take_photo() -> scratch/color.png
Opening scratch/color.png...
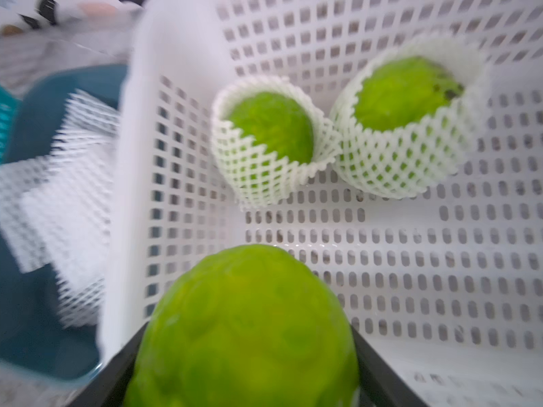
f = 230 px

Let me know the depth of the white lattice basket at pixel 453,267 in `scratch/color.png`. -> 18.1 cm
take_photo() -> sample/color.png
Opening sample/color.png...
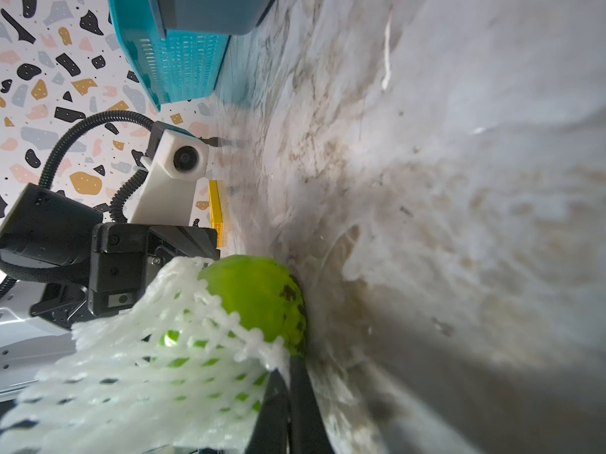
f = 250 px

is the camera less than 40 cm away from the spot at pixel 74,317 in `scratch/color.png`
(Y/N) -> Y
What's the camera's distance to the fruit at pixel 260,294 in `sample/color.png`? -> 10.9 cm
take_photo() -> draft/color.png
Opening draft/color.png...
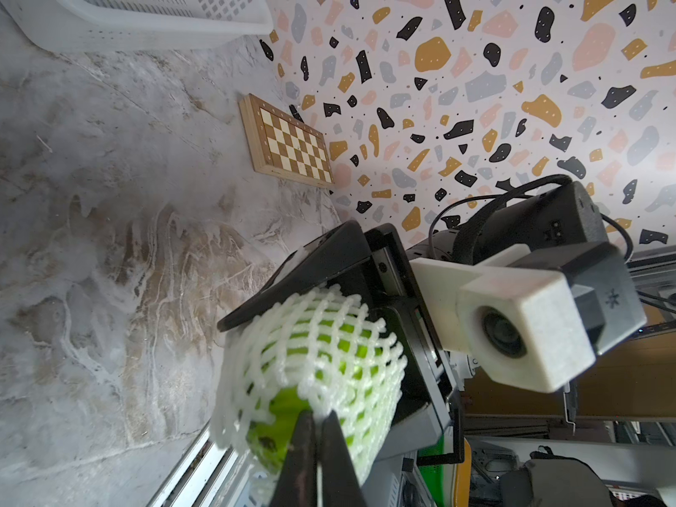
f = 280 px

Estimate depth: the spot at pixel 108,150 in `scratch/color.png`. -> 18.6 cm
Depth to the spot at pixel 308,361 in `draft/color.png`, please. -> 9.4 cm
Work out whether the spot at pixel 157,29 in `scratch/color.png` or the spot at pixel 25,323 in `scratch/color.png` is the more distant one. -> the spot at pixel 25,323 in `scratch/color.png`
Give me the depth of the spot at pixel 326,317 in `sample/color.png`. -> 11.0 cm
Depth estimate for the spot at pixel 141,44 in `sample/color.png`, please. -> 23.9 cm
